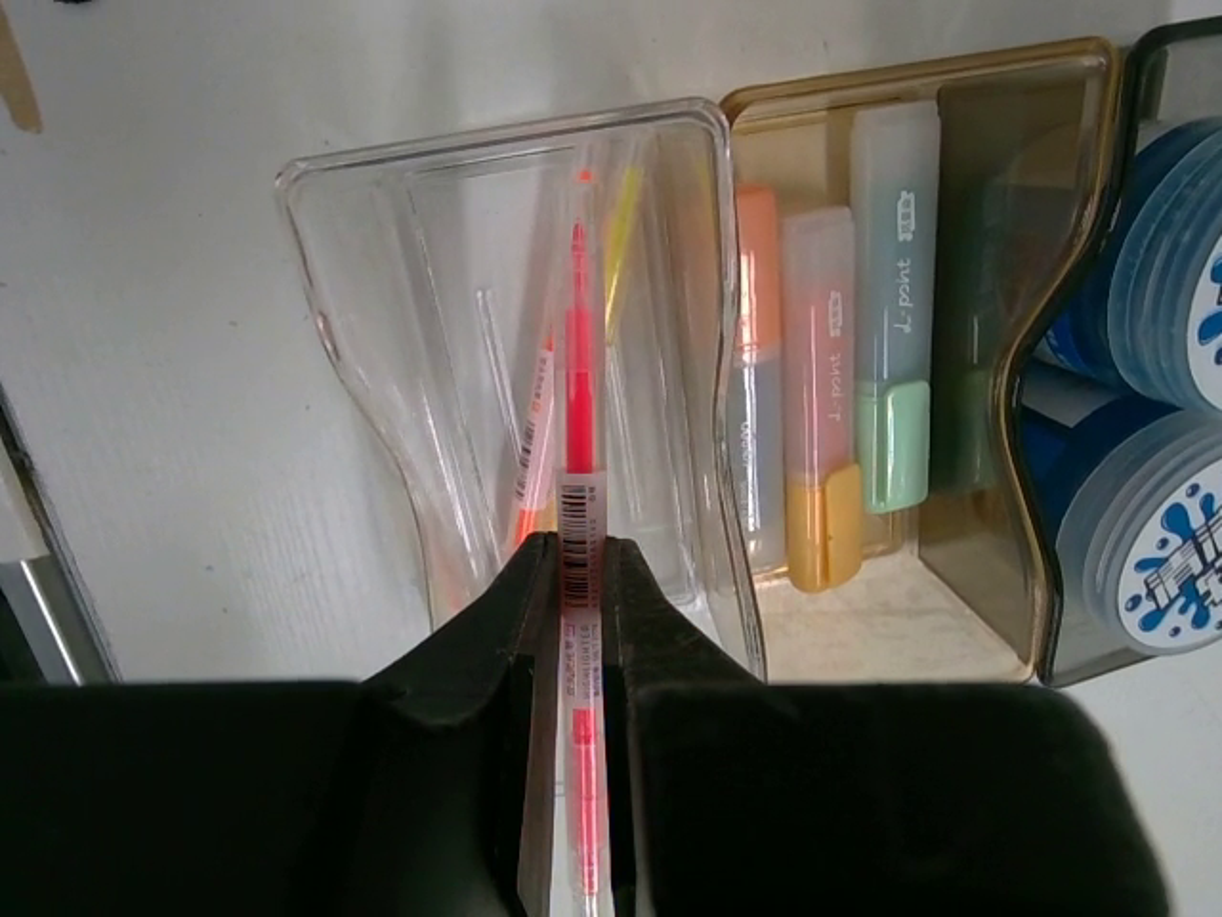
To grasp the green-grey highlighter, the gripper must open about 2cm.
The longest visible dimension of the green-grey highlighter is 11cm.
